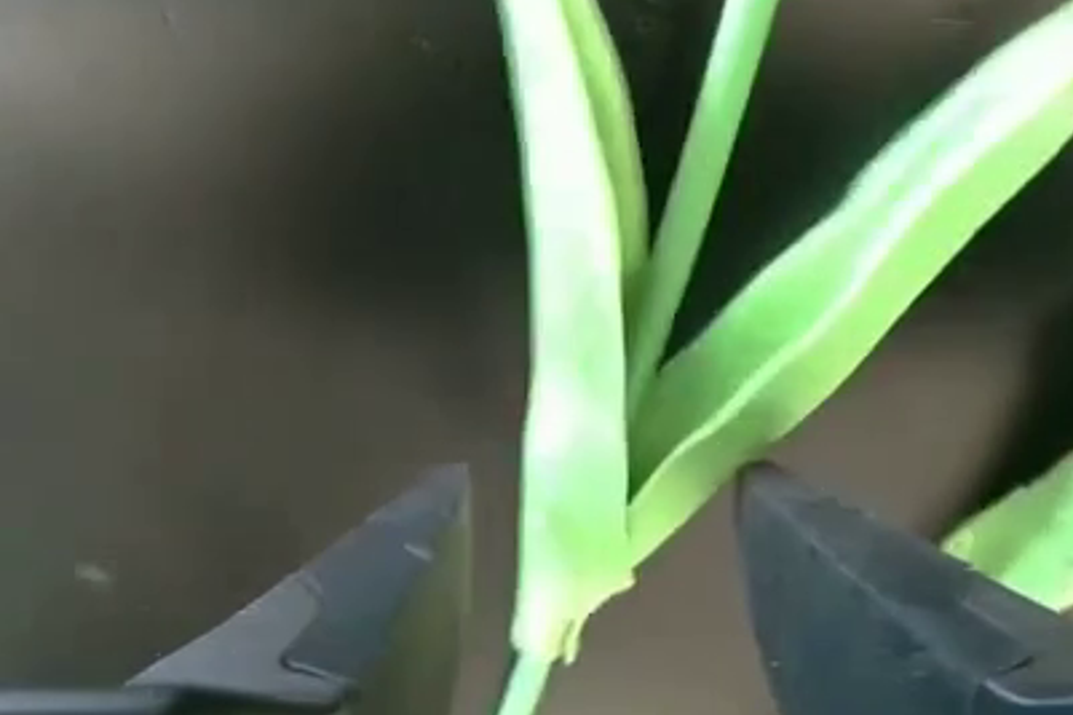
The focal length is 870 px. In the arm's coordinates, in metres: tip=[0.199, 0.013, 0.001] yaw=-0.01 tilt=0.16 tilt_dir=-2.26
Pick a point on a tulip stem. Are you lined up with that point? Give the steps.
Tulip stem: pixel (541, 609)
Going straight down, the gripper lands at: (624, 508)
Error right in the picture ≈ -0.009 m
Error up in the picture ≈ -0.005 m
Picture right, in the arm's axes = (cos(yaw), sin(yaw)) = (cos(-0.01), sin(-0.01)) = (1.000, -0.010)
Picture up, in the arm's axes = (-sin(yaw), cos(yaw)) = (0.010, 1.000)
Move = error right * picture right + error up * picture up = -0.009 * (1.000, -0.010) + (-0.005) * (0.010, 1.000) = (-0.009, -0.005) m
Target = tip + move = (0.199, 0.013) + (-0.009, -0.005) = (0.190, 0.008) m
Distance to move = sqrt((-0.009)^2 + (-0.005)^2) = 0.010 m
Lined up (within 0.02 m)? 0.010 < 0.02, so yes
